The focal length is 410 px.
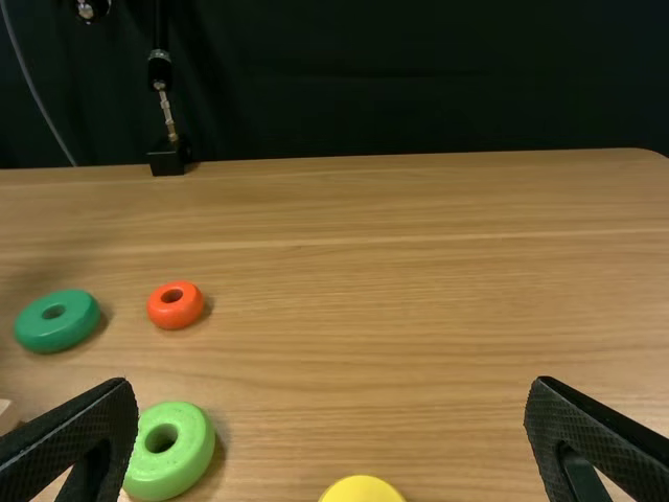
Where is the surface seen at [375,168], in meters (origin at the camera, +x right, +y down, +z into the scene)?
(0.067, -0.117, 0.565)

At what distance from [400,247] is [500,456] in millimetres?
215

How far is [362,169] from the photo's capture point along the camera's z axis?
56.4 cm

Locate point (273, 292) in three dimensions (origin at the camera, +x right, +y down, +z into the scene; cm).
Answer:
(-4.7, 3.4, 35.5)

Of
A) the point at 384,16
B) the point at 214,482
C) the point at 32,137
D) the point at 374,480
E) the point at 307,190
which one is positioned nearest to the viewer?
the point at 374,480

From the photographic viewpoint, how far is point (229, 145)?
27.36 inches

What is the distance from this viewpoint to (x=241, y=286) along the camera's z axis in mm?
363

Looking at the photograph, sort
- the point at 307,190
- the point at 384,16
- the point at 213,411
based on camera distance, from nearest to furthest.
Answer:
the point at 213,411 < the point at 307,190 < the point at 384,16

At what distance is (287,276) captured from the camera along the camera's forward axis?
1.218 feet

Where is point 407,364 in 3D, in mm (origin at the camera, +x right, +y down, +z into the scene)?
(55, 78, 283)

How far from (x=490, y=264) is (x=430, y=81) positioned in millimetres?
374

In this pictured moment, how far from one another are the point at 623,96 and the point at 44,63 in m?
0.90

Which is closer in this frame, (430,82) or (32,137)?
(430,82)

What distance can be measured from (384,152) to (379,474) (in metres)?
0.56

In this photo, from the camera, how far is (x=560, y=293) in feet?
1.10

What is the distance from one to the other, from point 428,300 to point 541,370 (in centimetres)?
9.8

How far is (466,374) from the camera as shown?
0.898 ft

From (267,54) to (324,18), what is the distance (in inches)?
3.98

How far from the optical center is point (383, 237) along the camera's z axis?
1.376ft

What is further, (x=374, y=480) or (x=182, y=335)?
(x=182, y=335)

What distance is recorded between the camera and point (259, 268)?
1.259ft

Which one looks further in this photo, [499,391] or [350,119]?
[350,119]

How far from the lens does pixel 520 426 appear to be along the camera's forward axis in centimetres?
24.1
